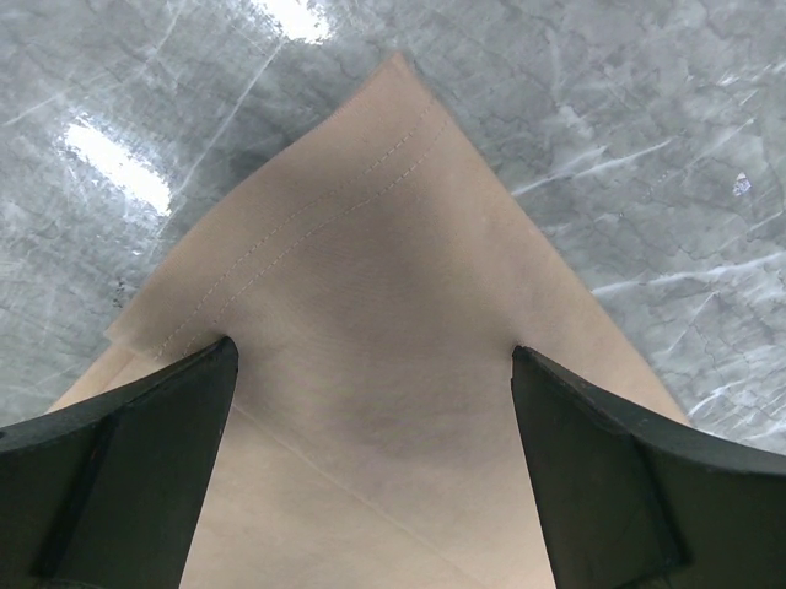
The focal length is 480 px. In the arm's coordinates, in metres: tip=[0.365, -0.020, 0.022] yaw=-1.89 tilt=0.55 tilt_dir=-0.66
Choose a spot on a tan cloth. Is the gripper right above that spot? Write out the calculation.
Tan cloth: pixel (375, 275)
Going straight down, the gripper lands at: (368, 342)
Gap right in the image ~ 0.003 m
Gap up in the image ~ 0.023 m
Image right, in the arm's axes = (cos(yaw), sin(yaw)) = (cos(-1.89), sin(-1.89)) = (-0.314, -0.949)
Image up, in the arm's axes = (-sin(yaw), cos(yaw)) = (0.949, -0.314)
Move = gap right * image right + gap up * image up = 0.003 * (-0.314, -0.949) + 0.023 * (0.949, -0.314) = (0.021, -0.010) m
Target = tip + move = (0.365, -0.020) + (0.021, -0.010) = (0.386, -0.030) m
Distance to move = sqrt(0.021**2 + (-0.010)**2) = 0.023 m
Lined up (within 0.02 m)? 0.023 >= 0.02, so no
